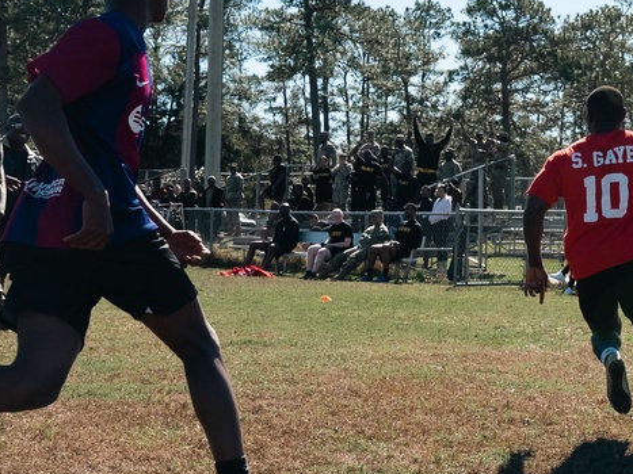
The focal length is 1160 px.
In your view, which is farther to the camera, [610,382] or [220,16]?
[220,16]

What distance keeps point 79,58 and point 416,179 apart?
20.0 m

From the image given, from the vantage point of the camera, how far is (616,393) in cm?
604

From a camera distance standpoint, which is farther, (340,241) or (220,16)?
(220,16)

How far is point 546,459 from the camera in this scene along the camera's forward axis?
219 inches

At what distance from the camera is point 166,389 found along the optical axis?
25.5 ft

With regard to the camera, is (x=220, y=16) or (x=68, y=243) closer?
(x=68, y=243)

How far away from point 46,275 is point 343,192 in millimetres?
23355

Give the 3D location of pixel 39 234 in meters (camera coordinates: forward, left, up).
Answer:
(3.92, 0.89, 0.01)

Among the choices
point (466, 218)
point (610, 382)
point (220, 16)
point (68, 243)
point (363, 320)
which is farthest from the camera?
point (220, 16)

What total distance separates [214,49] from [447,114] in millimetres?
29611

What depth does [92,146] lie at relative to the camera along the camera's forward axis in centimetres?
398

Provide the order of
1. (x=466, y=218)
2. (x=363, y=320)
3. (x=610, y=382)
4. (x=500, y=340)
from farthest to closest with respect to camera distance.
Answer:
(x=466, y=218) > (x=363, y=320) > (x=500, y=340) > (x=610, y=382)

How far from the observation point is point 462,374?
8.35 m

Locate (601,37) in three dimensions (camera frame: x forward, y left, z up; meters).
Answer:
(55.94, -13.96, 9.86)

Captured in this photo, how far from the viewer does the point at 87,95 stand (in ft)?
13.0

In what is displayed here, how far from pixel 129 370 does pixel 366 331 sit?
341 centimetres

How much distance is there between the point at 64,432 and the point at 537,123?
51.5m

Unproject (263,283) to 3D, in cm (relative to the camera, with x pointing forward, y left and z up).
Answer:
(1930, 85, -77)

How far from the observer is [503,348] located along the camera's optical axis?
10.1 meters

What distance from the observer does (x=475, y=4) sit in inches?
2174

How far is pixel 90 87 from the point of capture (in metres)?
3.91

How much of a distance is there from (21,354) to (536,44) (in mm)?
53340
